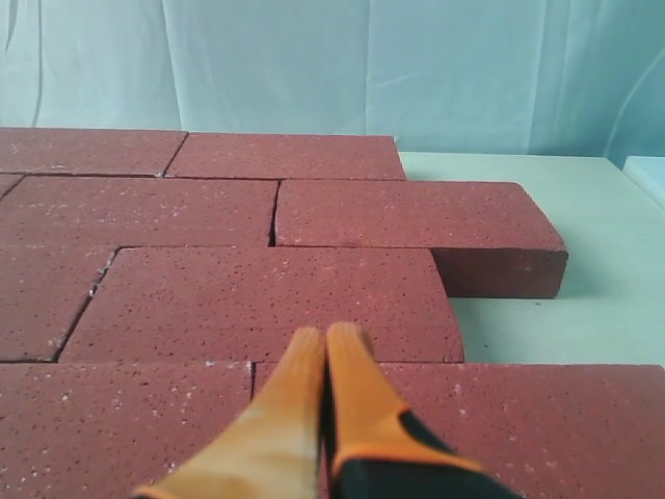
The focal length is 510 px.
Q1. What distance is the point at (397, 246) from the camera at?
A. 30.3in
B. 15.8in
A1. B

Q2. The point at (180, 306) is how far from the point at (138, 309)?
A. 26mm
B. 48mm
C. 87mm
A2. A

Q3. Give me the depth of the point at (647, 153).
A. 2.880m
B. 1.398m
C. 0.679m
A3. C

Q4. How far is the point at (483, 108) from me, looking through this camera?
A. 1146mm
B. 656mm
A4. B

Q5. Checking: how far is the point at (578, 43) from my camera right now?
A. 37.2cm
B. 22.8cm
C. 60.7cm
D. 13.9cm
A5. C

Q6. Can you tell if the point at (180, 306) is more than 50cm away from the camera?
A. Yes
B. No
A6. B

